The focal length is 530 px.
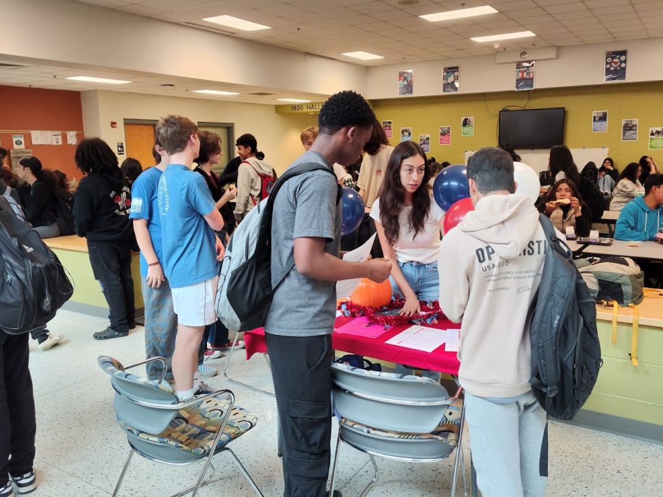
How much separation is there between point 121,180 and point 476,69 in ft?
26.9

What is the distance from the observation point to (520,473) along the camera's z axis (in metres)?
1.69

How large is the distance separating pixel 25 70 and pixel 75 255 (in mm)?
4552

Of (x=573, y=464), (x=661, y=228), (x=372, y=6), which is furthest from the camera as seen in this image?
(x=372, y=6)

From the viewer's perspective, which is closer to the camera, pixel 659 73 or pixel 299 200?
pixel 299 200

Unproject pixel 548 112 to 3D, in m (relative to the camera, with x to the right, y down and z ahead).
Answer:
(4.38, -2.75, 10.54)

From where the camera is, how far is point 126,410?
6.81ft

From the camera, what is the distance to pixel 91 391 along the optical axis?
3.56 meters

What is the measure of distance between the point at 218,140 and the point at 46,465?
2.34 metres

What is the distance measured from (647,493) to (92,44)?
6962mm

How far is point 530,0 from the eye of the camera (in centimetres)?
646

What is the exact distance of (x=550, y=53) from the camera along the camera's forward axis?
9.63 meters

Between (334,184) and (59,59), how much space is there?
5.89m

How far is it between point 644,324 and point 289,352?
1.95m

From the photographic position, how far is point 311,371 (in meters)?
1.69

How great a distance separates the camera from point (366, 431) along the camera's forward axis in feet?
6.39

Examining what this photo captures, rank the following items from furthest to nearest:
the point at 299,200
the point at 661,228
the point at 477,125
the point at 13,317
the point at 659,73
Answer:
the point at 477,125 → the point at 659,73 → the point at 661,228 → the point at 13,317 → the point at 299,200

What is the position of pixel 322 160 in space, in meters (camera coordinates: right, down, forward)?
(-0.03, -0.28, 1.66)

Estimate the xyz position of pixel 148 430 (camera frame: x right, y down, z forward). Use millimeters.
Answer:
(-672, 669, 2000)

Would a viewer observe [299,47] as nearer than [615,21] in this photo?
No

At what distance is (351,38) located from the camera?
8.62m

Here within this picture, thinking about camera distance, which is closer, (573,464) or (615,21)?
(573,464)

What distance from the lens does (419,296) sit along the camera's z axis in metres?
2.79
